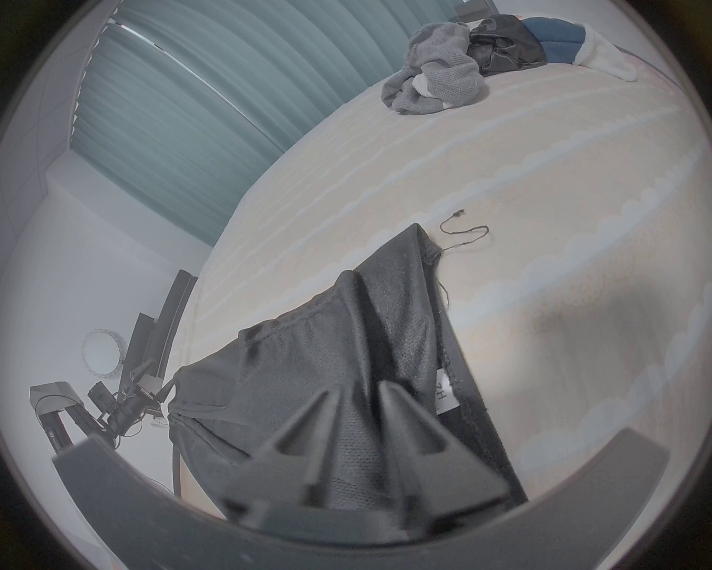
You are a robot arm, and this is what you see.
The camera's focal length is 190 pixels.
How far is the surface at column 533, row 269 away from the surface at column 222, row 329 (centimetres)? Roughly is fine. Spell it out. thirty-nine centimetres
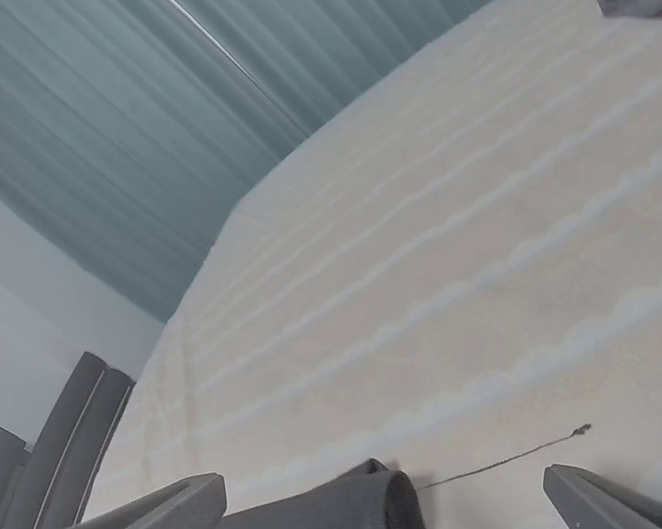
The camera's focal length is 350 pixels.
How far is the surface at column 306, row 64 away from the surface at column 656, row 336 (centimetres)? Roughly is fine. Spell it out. one hundred fifty-five centimetres
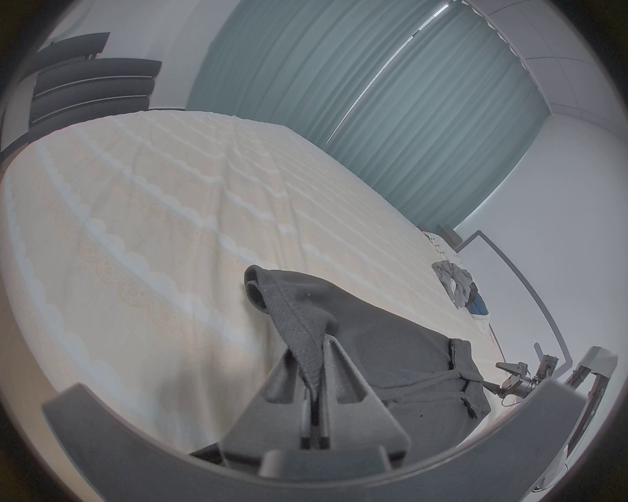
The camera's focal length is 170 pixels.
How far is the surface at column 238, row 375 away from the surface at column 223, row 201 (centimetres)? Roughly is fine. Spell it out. nineteen centimetres
